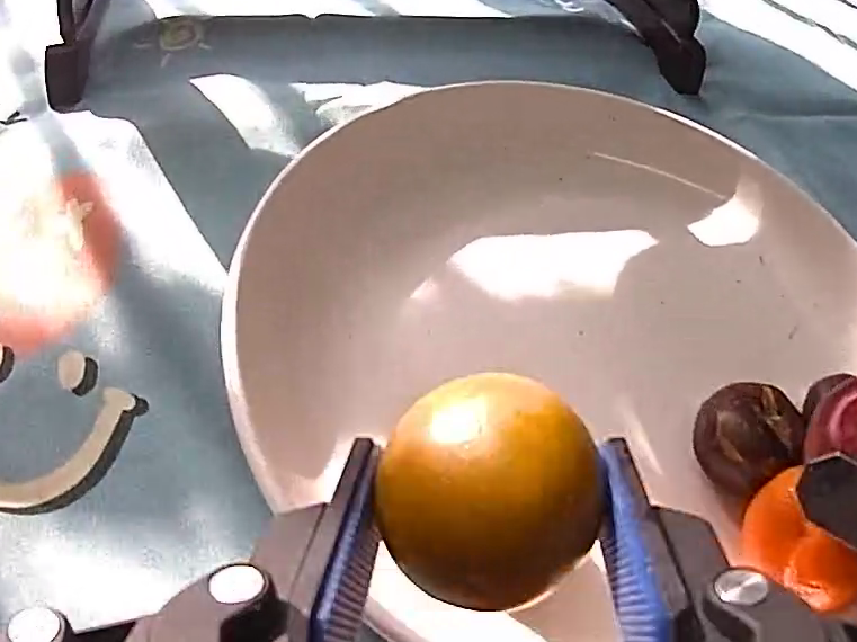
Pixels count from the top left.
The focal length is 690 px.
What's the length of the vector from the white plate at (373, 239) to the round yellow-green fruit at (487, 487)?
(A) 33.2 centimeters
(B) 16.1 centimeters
B
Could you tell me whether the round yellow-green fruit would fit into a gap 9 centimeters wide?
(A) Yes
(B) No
A
